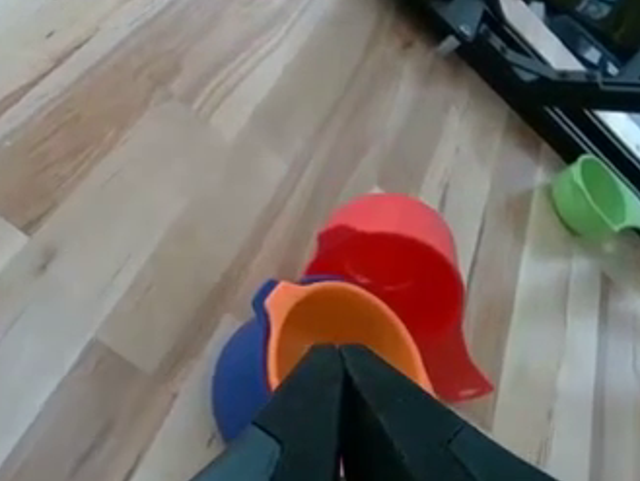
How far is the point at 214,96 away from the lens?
355mm

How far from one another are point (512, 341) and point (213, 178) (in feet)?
0.758

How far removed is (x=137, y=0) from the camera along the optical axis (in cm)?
34.9

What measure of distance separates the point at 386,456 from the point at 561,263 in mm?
473

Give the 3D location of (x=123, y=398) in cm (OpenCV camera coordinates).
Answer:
(-8.0, 6.4, 25.0)

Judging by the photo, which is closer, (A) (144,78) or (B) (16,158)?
(B) (16,158)

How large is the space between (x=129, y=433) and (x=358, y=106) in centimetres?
27.2

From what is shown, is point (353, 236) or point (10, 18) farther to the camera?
point (10, 18)

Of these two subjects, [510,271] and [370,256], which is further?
[510,271]

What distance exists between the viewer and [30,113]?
27.9 cm

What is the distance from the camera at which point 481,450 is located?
0.068 metres

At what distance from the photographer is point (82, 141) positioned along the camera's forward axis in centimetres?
28.9

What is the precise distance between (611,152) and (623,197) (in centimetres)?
8.4

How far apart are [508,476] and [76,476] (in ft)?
0.679

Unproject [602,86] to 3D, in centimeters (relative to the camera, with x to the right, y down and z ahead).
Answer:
(23.3, -12.7, 53.7)

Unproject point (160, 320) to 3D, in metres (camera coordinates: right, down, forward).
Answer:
(-0.071, 0.035, 0.275)

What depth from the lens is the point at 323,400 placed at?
0.081 meters

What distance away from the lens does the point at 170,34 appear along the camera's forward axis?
0.353 meters

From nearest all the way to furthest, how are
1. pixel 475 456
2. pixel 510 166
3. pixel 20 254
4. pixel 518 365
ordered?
1. pixel 475 456
2. pixel 20 254
3. pixel 518 365
4. pixel 510 166

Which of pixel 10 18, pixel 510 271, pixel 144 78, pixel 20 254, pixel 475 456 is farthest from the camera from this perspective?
pixel 510 271

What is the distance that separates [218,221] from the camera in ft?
1.046

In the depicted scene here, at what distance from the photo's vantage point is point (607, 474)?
0.427 m

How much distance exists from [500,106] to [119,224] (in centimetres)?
38.8
